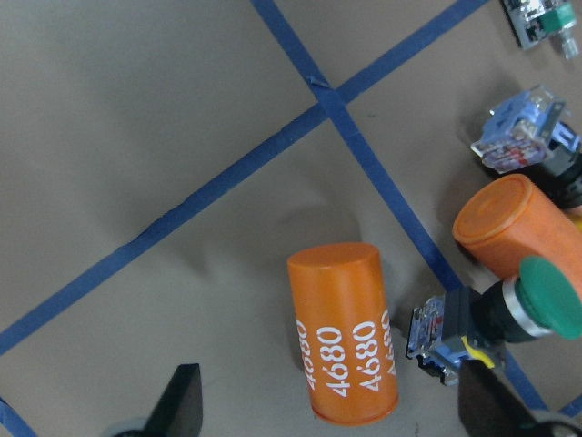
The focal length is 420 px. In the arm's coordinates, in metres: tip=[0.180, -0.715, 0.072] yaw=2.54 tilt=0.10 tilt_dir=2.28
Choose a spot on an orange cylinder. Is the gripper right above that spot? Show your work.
Orange cylinder: at (336, 278)
Where the gripper would land: (314, 337)
Offset right in the image ≈ 0.010 m
Offset up in the image ≈ 0.028 m
Image right, in the arm's axes = (cos(yaw), sin(yaw)) = (cos(2.54), sin(2.54)) = (-0.824, 0.566)
Image up, in the arm's axes = (-sin(yaw), cos(yaw)) = (-0.566, -0.824)
Move = offset right × image right + offset up × image up = 0.010 × (-0.824, 0.566) + 0.028 × (-0.566, -0.824) = (-0.024, -0.017) m
Goal = tip + move = (0.180, -0.715) + (-0.024, -0.017) = (0.156, -0.732) m
Length of the move = √((-0.024)² + (-0.017)²) = 0.029 m
Lined up (within 0.02 m)? 0.029 ≥ 0.02, so no
